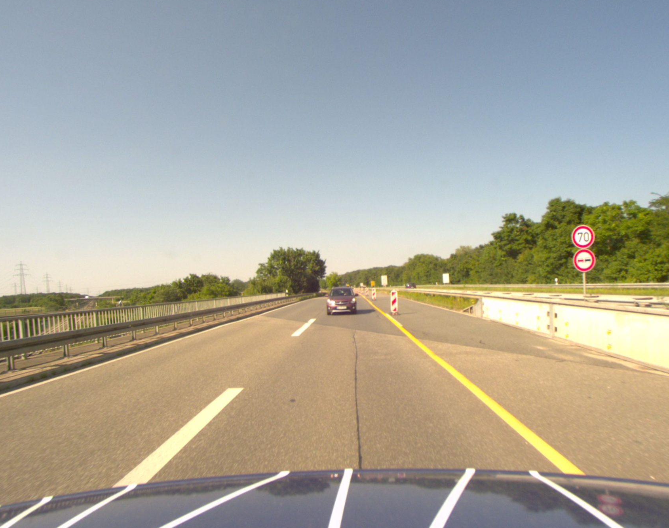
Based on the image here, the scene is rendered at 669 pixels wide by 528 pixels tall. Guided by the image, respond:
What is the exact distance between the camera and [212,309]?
1987cm

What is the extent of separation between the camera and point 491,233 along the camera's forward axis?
2063 inches

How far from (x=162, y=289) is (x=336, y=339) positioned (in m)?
71.8

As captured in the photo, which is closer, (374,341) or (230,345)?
(374,341)

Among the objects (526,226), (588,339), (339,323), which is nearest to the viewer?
(588,339)

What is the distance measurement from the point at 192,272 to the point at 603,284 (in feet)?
242

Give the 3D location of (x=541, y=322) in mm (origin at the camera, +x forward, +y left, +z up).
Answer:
(9232, -5502, -1557)

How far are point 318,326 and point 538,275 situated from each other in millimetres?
36106

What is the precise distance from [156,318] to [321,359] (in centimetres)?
907

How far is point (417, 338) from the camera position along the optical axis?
1020 cm

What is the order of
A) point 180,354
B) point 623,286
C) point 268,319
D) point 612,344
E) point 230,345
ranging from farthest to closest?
point 623,286 → point 268,319 → point 230,345 → point 180,354 → point 612,344

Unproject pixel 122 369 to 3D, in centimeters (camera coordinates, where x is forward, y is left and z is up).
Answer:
(794, 462, -234)

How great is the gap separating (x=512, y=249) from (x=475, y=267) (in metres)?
8.71

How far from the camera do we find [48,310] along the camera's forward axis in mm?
70146

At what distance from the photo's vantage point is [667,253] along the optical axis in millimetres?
26969

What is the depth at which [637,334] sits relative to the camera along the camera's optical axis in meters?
5.79

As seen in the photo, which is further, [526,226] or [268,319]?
[526,226]

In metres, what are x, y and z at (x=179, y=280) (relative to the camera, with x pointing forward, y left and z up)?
(77.02, 32.32, -3.63)

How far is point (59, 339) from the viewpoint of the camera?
7961mm

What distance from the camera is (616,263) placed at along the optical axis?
3072 cm

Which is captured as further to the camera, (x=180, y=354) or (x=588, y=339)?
(x=180, y=354)

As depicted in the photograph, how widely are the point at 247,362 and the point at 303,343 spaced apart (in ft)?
8.25

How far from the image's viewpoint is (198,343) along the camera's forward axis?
1146 centimetres
